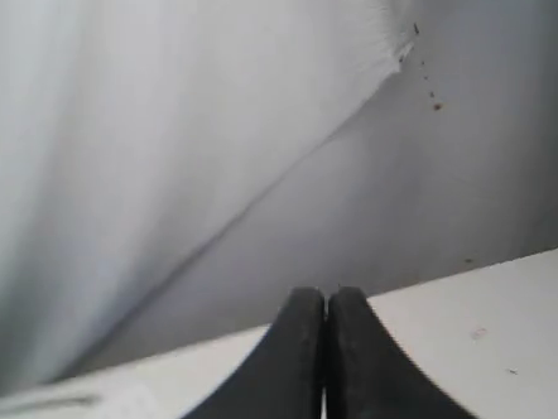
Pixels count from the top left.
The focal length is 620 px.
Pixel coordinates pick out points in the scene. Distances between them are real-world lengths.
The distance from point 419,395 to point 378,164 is 90 centimeters.
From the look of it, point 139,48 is 94 centimeters from the camera.
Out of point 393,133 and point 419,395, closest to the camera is point 419,395.
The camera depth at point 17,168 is 101 centimeters.
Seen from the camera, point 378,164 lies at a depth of 96 centimeters.
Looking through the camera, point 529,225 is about 97 centimeters away.
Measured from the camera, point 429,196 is 97 centimeters away.
